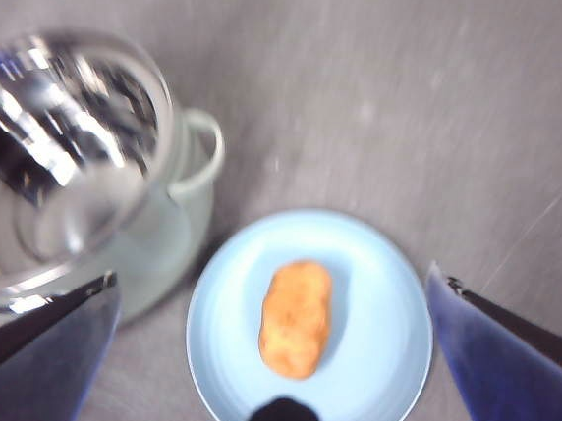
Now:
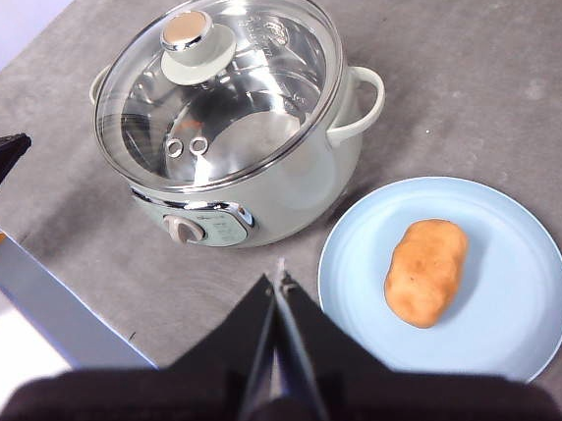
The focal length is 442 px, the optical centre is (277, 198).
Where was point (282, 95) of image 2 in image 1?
[116, 143]
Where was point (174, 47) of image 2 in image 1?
out of view
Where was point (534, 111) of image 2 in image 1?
[370, 132]
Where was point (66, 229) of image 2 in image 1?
out of view
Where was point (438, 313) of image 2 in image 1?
[315, 363]
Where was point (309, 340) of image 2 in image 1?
on the gripper
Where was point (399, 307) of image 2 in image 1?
[277, 365]
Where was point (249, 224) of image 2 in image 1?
hidden
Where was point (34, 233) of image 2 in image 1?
out of view
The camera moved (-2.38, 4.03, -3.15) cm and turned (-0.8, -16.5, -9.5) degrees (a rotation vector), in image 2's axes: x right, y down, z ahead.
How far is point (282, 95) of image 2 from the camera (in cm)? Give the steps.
Same point in image 1: (116, 143)
Lens distortion: small
Without the rotation = (116, 143) rotated by (0.8, 16.5, 9.5) degrees = (260, 126)
Disparity in y = 126 - 95 = 31 px
Pixels from centre = 126 - 198 = -72 px
Depth = (focal length · move down - pixels from centre · move ahead) / disparity = (442 · 4.03 - (-72) · (-3.15)) / 31 = (1781.26 - 226.8) / 31 = 1554.46 / 31 = 50.1 cm
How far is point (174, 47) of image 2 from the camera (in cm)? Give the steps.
Same point in image 1: out of view, so can't triangulate
Depth by eye ≈ 35.7 cm
